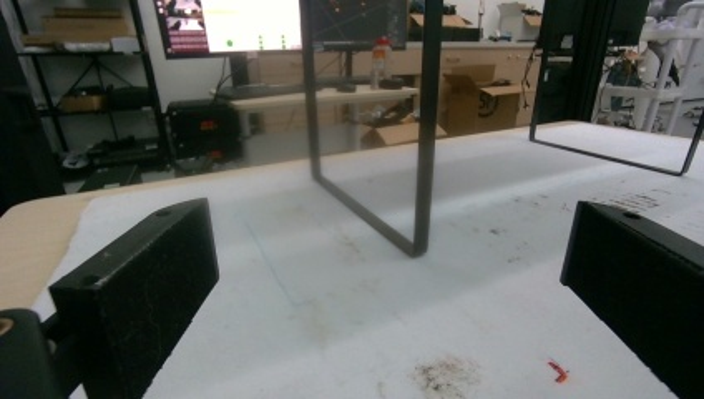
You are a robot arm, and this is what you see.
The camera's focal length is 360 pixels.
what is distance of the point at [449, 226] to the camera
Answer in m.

0.30

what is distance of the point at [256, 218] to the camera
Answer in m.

0.32

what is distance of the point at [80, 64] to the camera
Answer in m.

2.54

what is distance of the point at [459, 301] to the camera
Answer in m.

0.21

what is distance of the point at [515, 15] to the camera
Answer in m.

3.03

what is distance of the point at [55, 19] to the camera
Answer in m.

2.27

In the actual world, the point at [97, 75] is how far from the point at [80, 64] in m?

0.12

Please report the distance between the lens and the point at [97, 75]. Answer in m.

2.57

